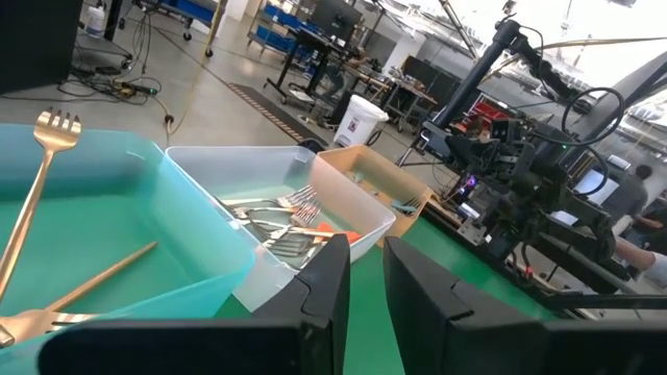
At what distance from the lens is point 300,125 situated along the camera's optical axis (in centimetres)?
400.0

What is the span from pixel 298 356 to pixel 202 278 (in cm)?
28.5

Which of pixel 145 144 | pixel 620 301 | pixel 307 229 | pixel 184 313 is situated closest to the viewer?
pixel 184 313

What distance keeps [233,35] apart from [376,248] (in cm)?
579.9

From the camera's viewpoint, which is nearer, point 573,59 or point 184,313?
point 184,313

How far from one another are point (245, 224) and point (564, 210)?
0.605 metres

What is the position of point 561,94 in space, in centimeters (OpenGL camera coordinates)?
(75.8, 32.6, -112.8)

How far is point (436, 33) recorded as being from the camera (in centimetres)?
483.6

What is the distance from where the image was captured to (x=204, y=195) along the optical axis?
0.942 feet

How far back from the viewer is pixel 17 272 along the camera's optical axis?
0.223 meters

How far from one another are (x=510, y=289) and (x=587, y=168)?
1.858 feet

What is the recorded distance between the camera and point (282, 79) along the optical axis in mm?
4674

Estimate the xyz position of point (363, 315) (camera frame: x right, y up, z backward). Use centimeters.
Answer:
(2.9, -13.5, -36.6)

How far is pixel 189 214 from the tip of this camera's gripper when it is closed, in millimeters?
230

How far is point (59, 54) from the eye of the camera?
2.044 meters

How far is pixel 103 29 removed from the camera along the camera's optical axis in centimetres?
283.2

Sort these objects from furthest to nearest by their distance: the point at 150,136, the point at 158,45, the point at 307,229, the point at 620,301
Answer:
the point at 158,45 → the point at 150,136 → the point at 620,301 → the point at 307,229

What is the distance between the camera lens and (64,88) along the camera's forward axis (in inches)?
84.88

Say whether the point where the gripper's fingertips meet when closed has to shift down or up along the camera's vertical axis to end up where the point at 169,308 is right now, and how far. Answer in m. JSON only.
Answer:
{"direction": "down", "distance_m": 0.053}

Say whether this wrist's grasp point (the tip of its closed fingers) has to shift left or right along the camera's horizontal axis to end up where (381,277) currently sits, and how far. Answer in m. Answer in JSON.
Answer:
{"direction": "right", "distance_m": 0.050}

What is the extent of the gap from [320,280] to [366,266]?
39.0 centimetres

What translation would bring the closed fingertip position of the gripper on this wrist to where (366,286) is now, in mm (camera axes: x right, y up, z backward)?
(26, -98, -302)

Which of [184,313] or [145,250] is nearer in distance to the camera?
[184,313]

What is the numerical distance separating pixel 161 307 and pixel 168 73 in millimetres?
3685

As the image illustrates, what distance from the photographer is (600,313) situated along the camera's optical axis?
26.79 inches

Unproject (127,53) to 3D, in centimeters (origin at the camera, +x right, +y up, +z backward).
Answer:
(-183.0, 120.3, -293.1)

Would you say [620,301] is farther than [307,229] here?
Yes
